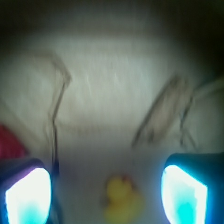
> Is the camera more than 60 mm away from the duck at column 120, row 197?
Yes
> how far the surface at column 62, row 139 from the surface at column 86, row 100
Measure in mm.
Roughly 36 mm
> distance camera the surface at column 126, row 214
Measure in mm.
Roughly 125 mm
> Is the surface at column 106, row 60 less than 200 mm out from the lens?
Yes
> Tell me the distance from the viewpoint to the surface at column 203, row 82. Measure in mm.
Roughly 126 mm
